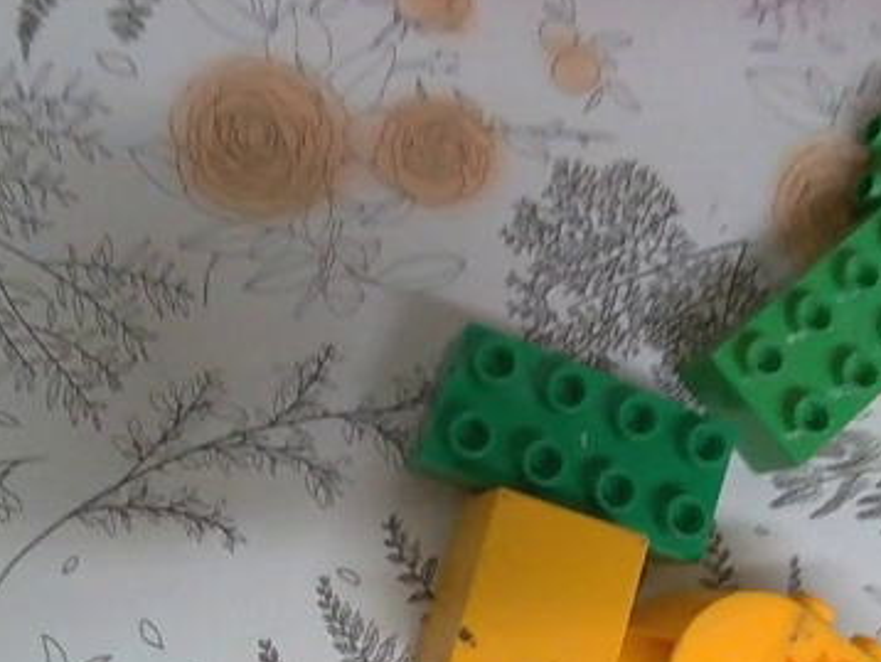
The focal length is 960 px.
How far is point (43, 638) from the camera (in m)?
0.196
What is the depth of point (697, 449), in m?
0.204
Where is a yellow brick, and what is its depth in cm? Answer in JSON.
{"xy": [522, 633], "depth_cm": 18.0}
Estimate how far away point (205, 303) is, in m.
0.213
